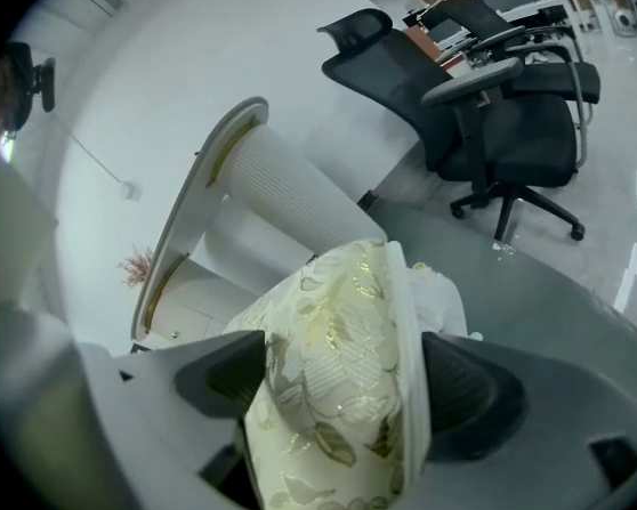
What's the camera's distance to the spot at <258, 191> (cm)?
approx. 50.3cm
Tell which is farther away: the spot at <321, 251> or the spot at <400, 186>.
the spot at <400, 186>
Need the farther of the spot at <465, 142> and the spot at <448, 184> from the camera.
the spot at <448, 184>
